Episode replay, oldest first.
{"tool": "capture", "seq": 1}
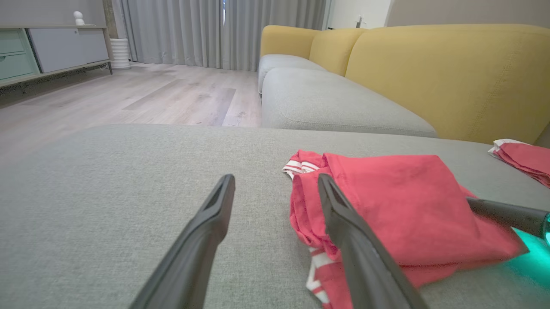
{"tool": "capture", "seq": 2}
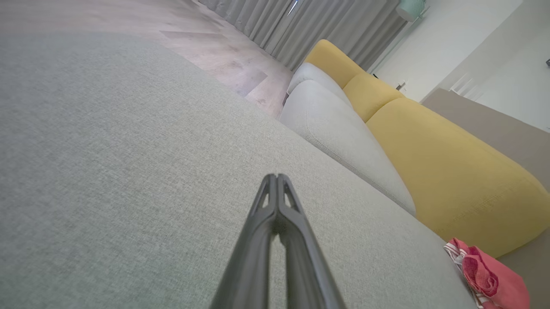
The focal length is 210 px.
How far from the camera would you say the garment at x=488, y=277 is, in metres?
0.38 m

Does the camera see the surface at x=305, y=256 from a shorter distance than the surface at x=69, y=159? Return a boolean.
true

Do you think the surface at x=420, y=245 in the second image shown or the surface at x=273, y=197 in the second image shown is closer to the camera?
the surface at x=273, y=197 in the second image shown

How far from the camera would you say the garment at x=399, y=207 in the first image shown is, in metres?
0.18 m

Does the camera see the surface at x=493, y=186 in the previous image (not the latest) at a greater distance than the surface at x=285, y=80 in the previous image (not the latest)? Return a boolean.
false

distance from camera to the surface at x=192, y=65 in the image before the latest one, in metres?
3.27 m

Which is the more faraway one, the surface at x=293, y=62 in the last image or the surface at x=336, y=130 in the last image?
the surface at x=293, y=62 in the last image

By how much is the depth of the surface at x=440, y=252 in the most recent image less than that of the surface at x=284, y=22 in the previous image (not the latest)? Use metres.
2.62 m

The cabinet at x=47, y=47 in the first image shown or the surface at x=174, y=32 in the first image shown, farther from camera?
the surface at x=174, y=32 in the first image shown

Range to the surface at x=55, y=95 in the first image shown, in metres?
1.55 m

